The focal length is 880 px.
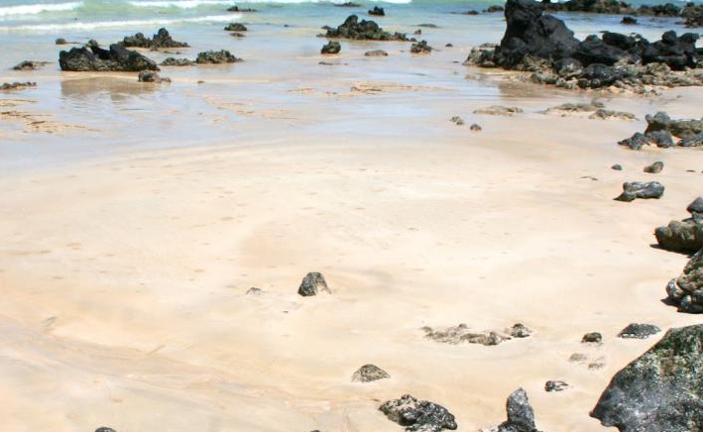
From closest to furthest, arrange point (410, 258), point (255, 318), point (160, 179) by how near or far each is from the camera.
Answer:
point (255, 318)
point (410, 258)
point (160, 179)

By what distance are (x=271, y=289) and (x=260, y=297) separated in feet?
0.57

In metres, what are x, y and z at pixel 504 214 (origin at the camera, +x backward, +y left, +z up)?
(-8.06, -1.38, 0.01)

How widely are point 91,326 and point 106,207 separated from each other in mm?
2675

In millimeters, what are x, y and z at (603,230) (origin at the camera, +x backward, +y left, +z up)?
(-7733, -2169, -134)

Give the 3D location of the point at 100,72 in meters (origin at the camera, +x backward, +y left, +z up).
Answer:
(-18.10, 5.19, 2.95)

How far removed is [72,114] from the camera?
12955 mm

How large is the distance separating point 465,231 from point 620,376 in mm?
3197

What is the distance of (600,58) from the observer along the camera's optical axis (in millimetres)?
21293

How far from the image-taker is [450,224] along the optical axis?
25.1 ft

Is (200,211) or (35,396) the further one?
(200,211)

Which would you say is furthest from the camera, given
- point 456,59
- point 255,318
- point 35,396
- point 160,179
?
point 456,59

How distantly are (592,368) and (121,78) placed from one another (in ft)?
46.9

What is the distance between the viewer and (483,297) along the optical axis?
5.98 meters

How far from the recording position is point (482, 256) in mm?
6848

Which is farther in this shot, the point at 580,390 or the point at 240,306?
the point at 240,306

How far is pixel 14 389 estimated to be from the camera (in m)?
4.39

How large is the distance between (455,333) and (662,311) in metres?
1.46

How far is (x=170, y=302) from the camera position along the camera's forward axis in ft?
18.9

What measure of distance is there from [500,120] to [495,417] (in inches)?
380

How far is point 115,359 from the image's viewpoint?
493cm

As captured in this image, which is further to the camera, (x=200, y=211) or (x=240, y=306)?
(x=200, y=211)

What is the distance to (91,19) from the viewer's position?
31.6 metres
